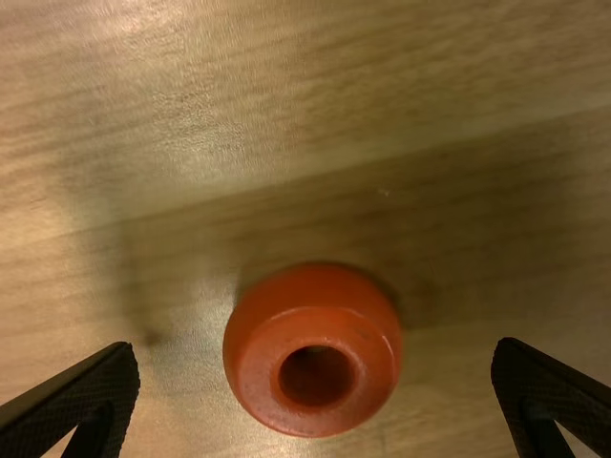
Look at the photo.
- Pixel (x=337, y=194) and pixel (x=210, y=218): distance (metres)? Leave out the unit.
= 0.031
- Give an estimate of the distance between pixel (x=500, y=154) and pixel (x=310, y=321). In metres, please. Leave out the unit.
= 0.059
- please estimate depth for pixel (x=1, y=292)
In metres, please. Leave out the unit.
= 0.094
